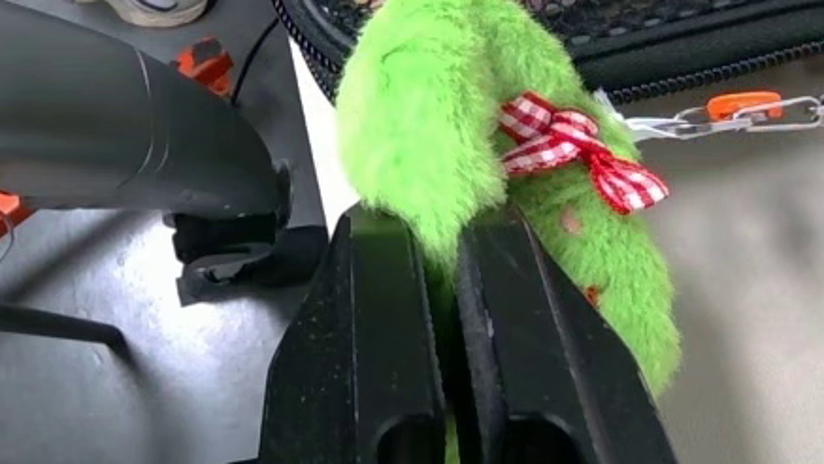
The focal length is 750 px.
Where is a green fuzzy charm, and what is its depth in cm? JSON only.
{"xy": [436, 66], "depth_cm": 8.9}
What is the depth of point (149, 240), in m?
0.983
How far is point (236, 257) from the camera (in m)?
0.641
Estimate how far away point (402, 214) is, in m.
0.085
